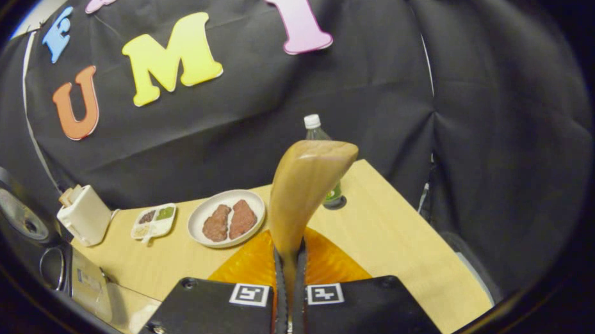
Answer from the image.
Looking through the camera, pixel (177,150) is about 60.1 centimetres away.
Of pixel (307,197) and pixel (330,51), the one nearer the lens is pixel (307,197).
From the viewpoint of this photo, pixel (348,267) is 9.2 centimetres away.
